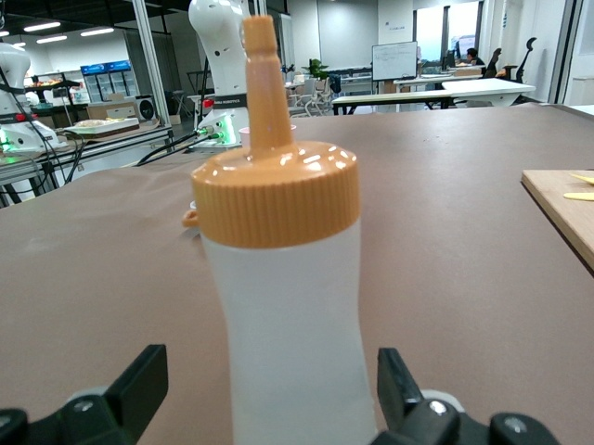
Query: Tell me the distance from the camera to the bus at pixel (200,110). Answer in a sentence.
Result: No bus in view, so I can't say.
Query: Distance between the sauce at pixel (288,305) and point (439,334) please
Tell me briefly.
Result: Just about 8.0 inches.
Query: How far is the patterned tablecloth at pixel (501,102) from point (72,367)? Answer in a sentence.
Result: I don't see the patterned tablecloth anywhere in the frame.
